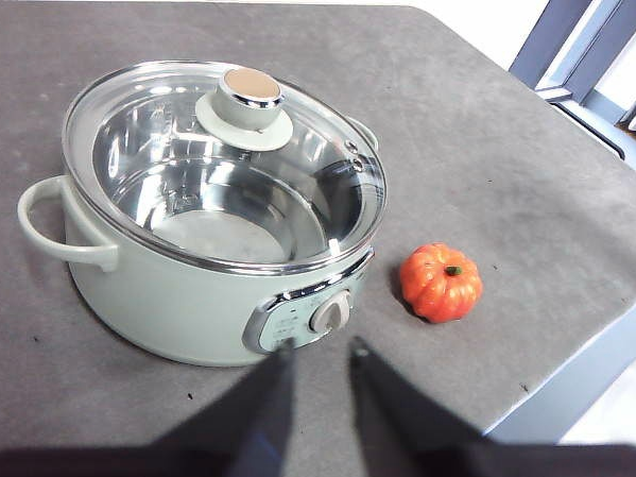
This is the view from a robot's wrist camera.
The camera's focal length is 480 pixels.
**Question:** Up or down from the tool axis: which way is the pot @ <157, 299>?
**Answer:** Down.

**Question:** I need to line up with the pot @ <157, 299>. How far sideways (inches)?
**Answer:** Left by 4.3 inches.

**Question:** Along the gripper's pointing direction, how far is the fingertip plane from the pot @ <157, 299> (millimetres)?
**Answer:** Approx. 172 millimetres.

